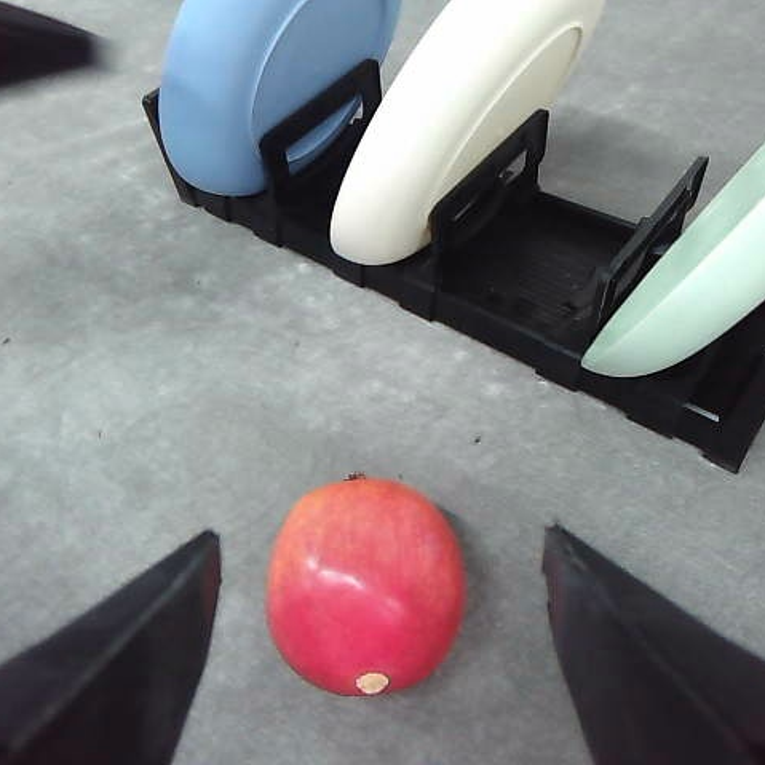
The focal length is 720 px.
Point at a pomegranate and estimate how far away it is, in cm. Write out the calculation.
Location: (366, 588)
Opposite edges: (366, 476), (366, 695)
Size in pixels = 695 − 476 = 219 px
True size ≈ 7.8 cm
Distance from the camera = focal length × true size / size in pixels = 720 × 7.8 / 219 = 25.6 cm
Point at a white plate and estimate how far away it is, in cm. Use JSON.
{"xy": [462, 118], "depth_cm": 30.5}
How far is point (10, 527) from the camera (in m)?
0.361
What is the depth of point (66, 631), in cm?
9.0
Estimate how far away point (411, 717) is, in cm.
28.4
